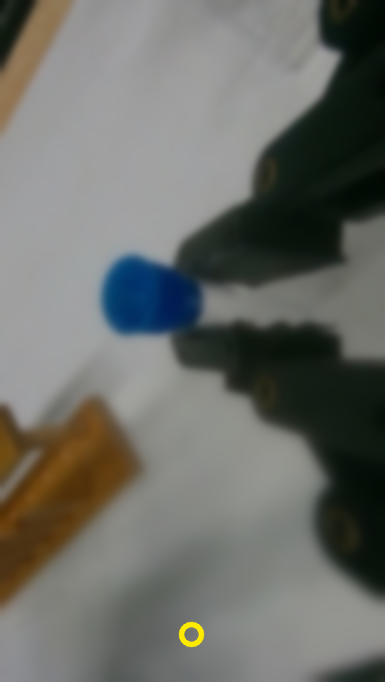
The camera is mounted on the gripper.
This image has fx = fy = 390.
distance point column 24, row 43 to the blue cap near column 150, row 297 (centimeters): 49.1
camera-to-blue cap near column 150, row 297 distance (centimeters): 6.8
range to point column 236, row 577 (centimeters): 22.8
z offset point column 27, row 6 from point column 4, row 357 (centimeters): 107.4
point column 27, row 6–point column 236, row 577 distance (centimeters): 195.5
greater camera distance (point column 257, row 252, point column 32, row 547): point column 32, row 547
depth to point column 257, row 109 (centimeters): 23.6
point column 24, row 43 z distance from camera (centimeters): 41.0
